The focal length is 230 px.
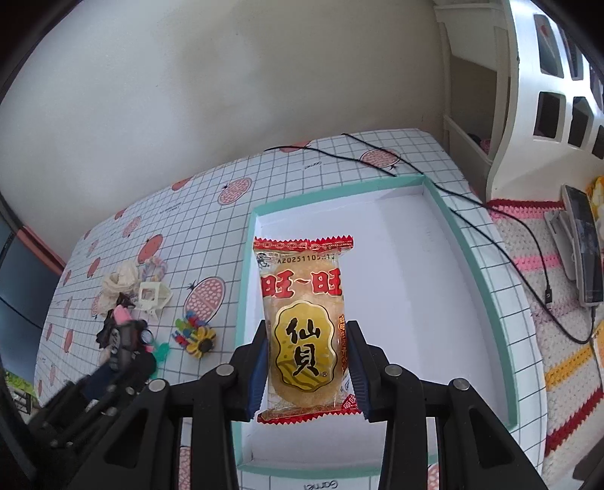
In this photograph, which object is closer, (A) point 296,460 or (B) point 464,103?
(A) point 296,460

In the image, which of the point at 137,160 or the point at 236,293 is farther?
the point at 137,160

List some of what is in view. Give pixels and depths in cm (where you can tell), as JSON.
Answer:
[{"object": "tray", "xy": [471, 264], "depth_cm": 18.3}, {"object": "rice cracker packet", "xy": [304, 320], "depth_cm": 10.7}, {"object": "colourful flower-like toy", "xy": [193, 335], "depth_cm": 20.5}, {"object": "black cable", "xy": [477, 202]}, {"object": "car", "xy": [128, 335], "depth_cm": 12.8}]

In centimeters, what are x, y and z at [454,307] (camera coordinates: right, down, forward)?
(14.1, 4.0, 18.7)

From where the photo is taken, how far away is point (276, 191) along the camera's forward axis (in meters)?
0.355

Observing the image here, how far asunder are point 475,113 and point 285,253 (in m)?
0.568

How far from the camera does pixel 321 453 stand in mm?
150

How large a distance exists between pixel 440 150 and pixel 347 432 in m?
0.428

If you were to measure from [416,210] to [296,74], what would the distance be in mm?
381

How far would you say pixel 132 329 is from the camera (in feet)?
0.436

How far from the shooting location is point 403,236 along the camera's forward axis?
245 mm

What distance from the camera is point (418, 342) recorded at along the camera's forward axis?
0.182 meters

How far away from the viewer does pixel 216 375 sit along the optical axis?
75 mm

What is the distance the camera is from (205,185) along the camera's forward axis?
443 millimetres

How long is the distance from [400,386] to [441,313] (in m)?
0.152

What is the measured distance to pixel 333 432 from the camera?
158 mm

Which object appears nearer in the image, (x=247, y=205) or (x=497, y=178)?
(x=497, y=178)

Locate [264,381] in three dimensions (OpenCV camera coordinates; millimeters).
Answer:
(-18, 50, 90)
